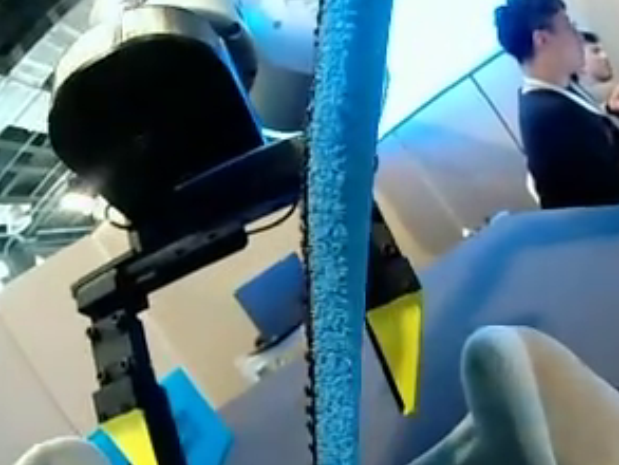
If I'm looking through this camera, how far away is the surface at x=442, y=339?
=> 0.47 m.
If I'm looking through this camera, how far away is the surface at x=30, y=385?
=> 1.95 m.
If I'm looking through this camera, how far away is the surface at x=15, y=318?
=> 2.09 m.
If I'm looking through this camera, how far away is the surface at x=55, y=258?
=> 2.38 m.
